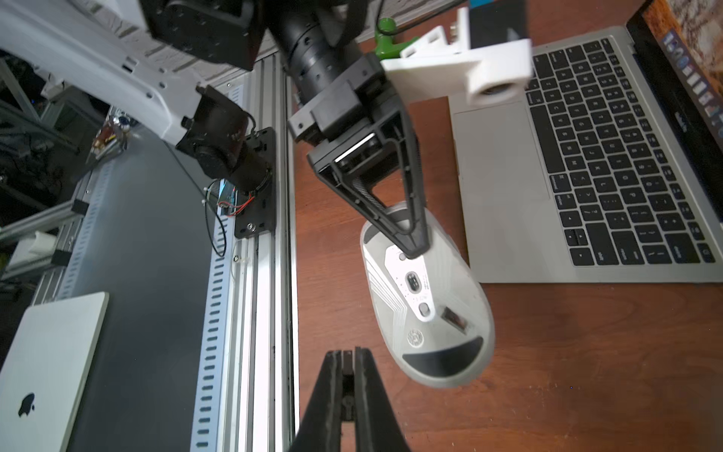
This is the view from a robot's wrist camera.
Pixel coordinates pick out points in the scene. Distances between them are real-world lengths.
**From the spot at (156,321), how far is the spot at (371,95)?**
46.6 centimeters

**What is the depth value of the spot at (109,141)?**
62.1 centimeters

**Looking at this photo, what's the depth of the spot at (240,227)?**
40.0 centimeters

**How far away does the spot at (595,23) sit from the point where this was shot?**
32.7 centimeters

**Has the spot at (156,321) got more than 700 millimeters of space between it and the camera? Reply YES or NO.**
NO

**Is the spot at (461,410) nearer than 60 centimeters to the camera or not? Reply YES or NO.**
YES

